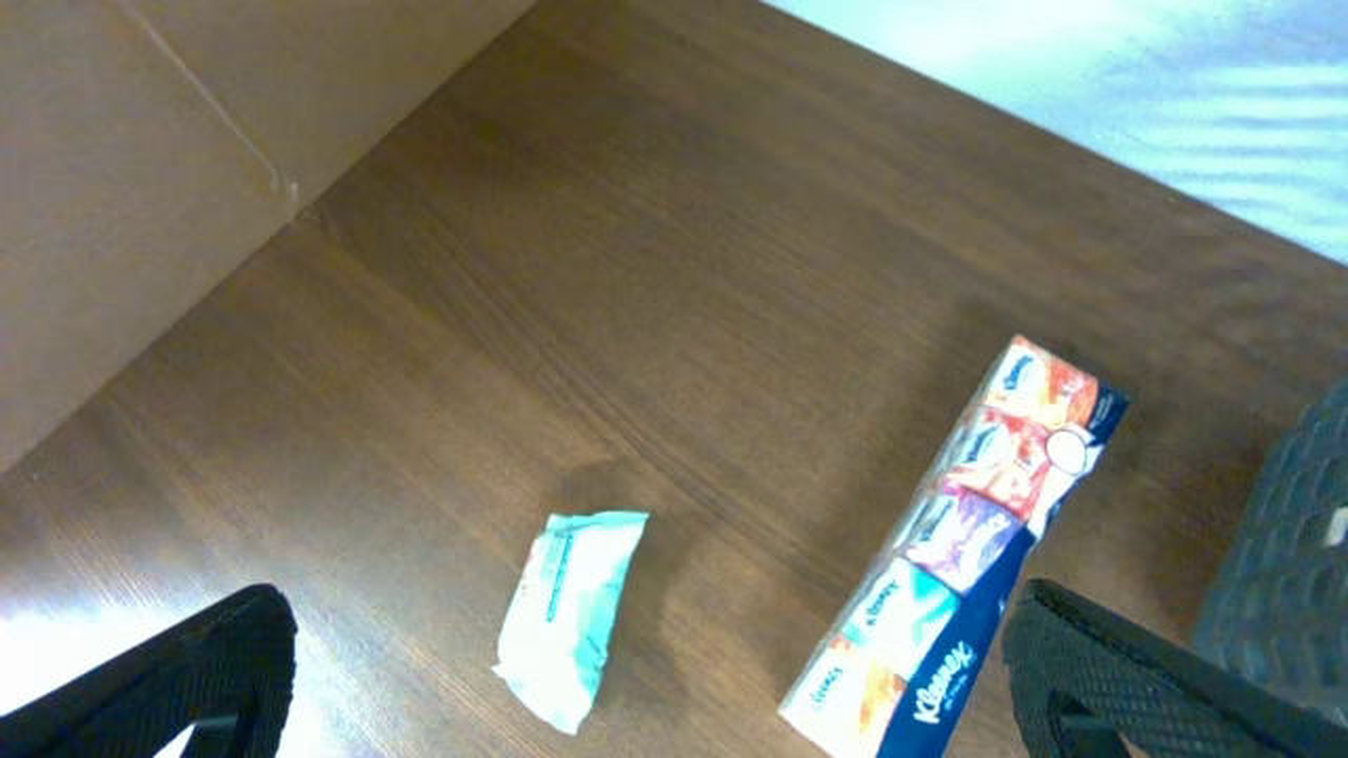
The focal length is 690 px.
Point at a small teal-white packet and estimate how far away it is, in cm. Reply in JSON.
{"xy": [569, 617], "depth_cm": 38.6}
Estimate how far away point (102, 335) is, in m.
0.498
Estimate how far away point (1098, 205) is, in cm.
52.1
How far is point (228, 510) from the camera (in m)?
0.473
